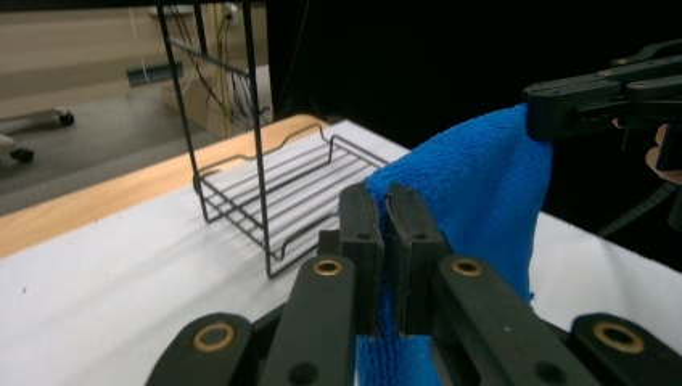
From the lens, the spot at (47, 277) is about 30.4 cm away.
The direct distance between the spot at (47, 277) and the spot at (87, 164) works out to 140.8 cm.
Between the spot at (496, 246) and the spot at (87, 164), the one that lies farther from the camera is the spot at (87, 164).
